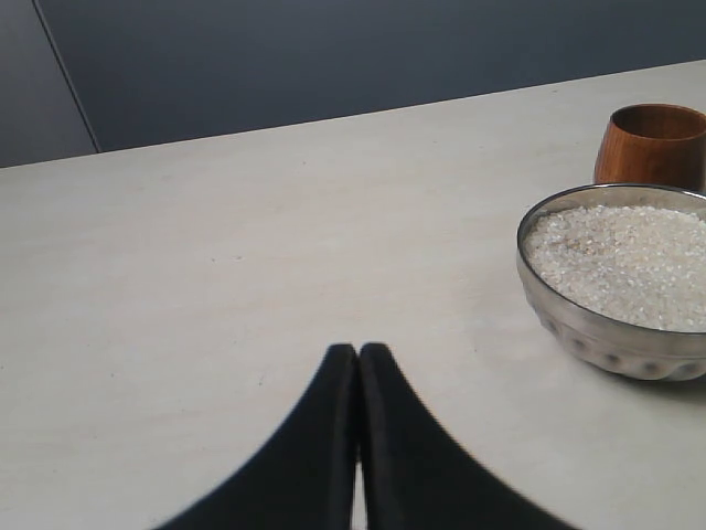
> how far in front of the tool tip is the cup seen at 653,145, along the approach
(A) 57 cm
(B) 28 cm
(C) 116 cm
B
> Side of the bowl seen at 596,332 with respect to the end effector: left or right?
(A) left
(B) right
B
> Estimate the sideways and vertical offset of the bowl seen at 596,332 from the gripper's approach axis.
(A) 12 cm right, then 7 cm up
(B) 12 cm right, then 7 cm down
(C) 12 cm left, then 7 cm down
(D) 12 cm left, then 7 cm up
B
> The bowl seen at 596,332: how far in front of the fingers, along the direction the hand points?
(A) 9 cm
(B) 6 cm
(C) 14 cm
C
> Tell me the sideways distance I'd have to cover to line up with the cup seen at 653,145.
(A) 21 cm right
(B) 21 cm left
A
